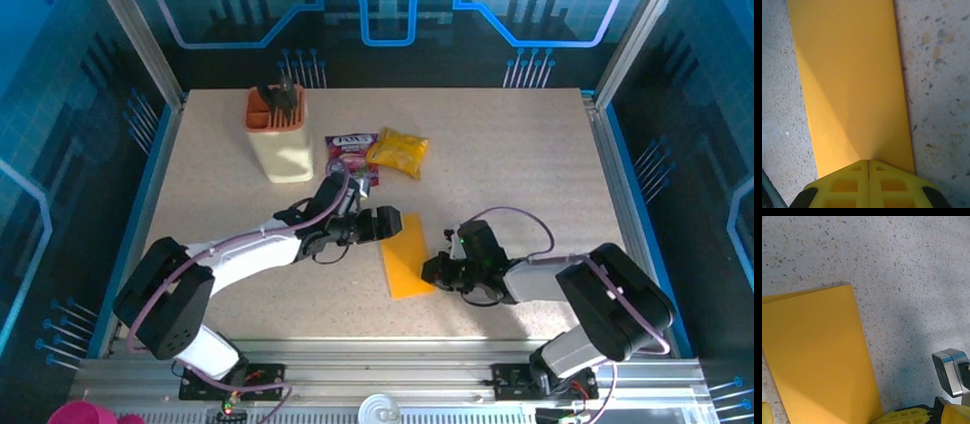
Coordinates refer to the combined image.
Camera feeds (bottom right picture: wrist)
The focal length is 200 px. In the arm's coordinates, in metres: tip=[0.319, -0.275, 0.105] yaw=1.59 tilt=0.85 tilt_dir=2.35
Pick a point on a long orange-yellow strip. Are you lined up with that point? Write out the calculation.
Long orange-yellow strip: at (815, 371)
Going straight down, the gripper lands at: (785, 388)
Error right in the image ≈ 0.026 m
Error up in the image ≈ 0.012 m
Image right, in the arm's axes = (cos(yaw), sin(yaw)) = (cos(1.59), sin(1.59)) = (-0.019, 1.000)
Image up, in the arm's axes = (-sin(yaw), cos(yaw)) = (-1.000, -0.019)
Move = error right * image right + error up * image up = 0.026 * (-0.019, 1.000) + 0.012 * (-1.000, -0.019) = (-0.012, 0.026) m
New position = tip + move = (0.319, -0.275) + (-0.012, 0.026) = (0.307, -0.249) m
Distance to move = sqrt((-0.012)^2 + 0.026^2) = 0.029 m
Lined up (within 0.02 m)? 0.029 >= 0.02, so no
